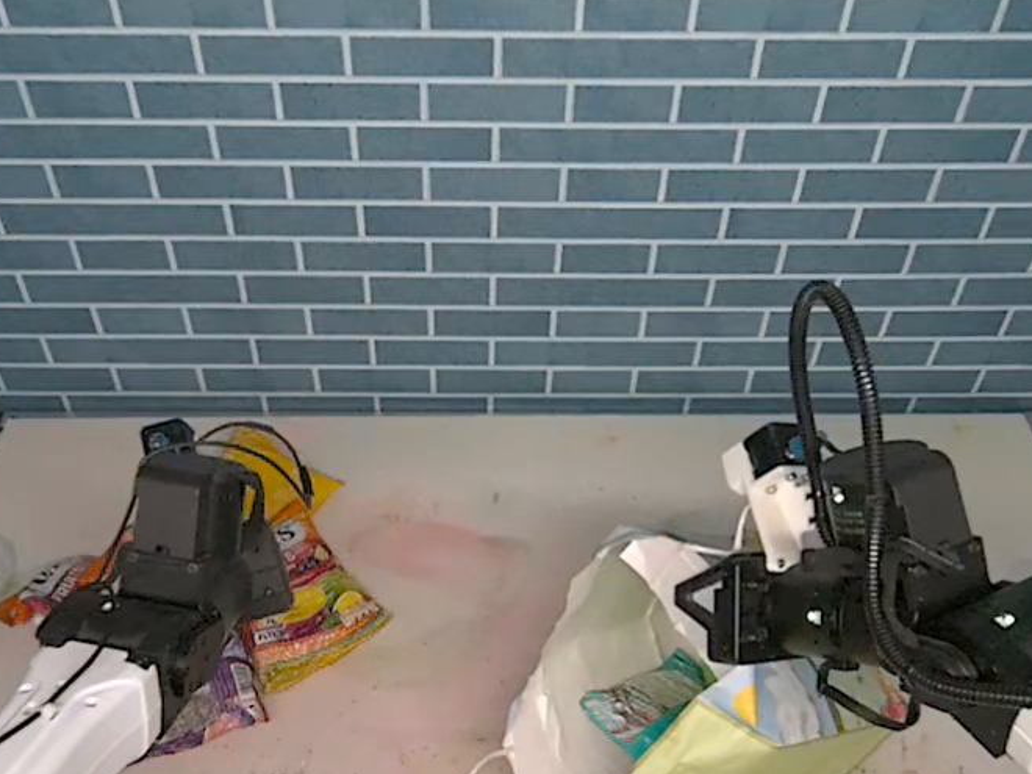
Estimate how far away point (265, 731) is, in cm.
99.6
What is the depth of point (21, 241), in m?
1.11
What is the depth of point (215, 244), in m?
1.12
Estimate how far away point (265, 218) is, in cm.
109.5
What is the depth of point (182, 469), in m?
0.67
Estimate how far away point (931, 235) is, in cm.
110.8
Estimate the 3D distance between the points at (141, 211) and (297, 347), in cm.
21.1
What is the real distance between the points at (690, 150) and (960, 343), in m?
0.39
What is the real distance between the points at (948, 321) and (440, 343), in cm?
52.4
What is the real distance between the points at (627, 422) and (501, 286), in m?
0.22
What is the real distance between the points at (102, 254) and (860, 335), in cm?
80.3
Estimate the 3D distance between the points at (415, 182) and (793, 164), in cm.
34.8
